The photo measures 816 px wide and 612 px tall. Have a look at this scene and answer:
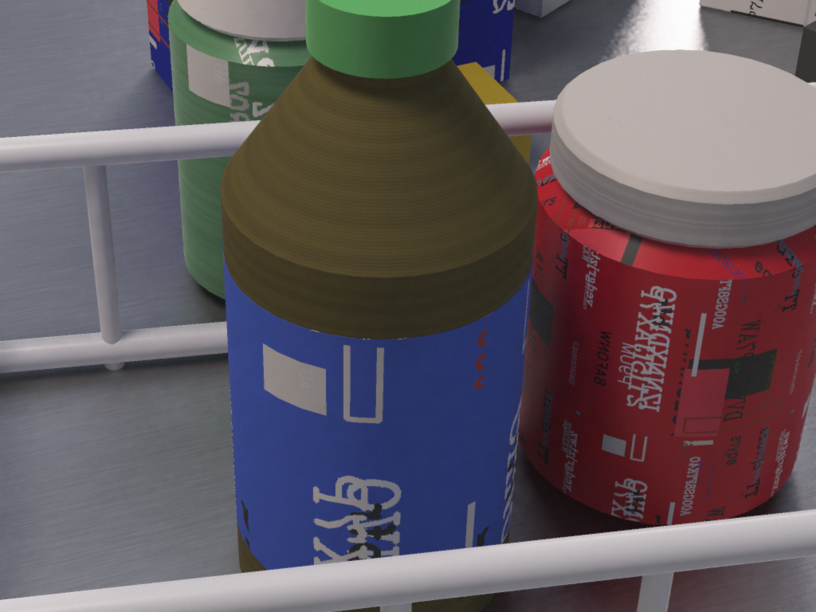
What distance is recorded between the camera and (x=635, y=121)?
14.97 inches

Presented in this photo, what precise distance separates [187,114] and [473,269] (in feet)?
0.503

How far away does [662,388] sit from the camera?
0.385 meters

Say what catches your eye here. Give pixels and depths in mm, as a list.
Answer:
- jar (673, 287): 368 mm

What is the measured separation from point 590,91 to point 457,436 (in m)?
0.094

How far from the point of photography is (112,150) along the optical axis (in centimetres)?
42.0

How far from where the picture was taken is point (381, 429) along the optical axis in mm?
343

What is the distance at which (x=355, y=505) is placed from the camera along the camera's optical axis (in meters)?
0.356

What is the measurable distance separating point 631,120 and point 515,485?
104mm

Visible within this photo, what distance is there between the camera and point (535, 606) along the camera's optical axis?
395 millimetres

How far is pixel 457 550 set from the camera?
30.6cm

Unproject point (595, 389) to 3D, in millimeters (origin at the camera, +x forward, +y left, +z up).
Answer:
(393, -45, -20)

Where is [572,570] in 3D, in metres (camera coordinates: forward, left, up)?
(0.305, -0.030, -0.049)

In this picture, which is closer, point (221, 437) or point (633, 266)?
point (633, 266)

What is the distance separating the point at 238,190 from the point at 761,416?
0.466 ft

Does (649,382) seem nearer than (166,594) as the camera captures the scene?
No

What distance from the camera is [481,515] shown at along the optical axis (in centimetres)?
37.2

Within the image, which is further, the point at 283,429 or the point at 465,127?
the point at 283,429
